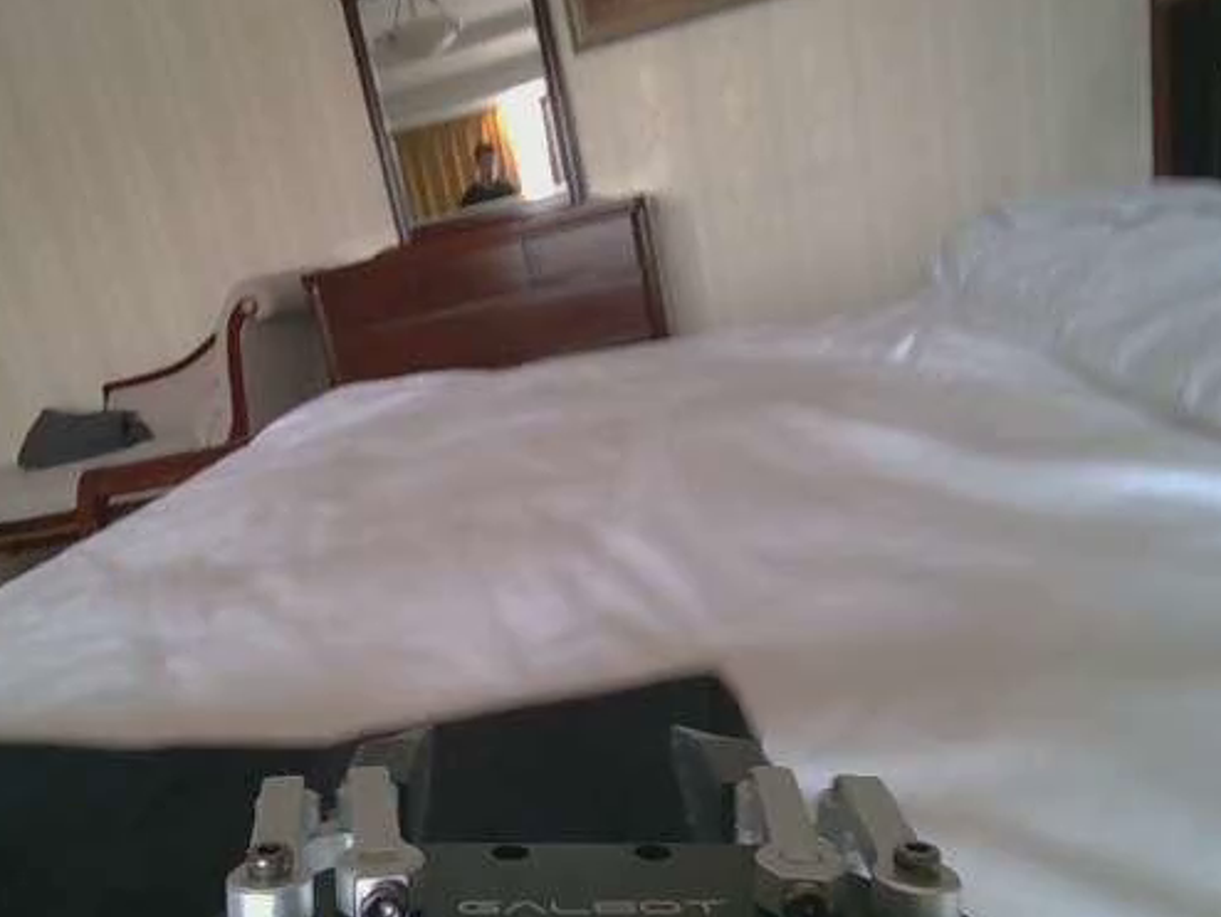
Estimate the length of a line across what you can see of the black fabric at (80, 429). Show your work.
Actual span ≈ 44.6 cm
Endpoints: (24, 443), (139, 416)
Span in the image = √((139 − 24)² + (443 − 416)²) = 118 px
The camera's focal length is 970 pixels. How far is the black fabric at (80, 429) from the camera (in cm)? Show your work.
Depth = focal length × actual span ÷ span in the image = 970 × 44.6 ÷ 118 = 366.6 cm
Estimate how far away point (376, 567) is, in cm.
73.3
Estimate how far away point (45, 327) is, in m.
3.998
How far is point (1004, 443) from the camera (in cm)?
67.4
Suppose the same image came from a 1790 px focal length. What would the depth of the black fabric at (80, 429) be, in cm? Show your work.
Depth = focal length × actual span ÷ span in the image = 1790 × 44.6 ÷ 118 = 676.6 cm
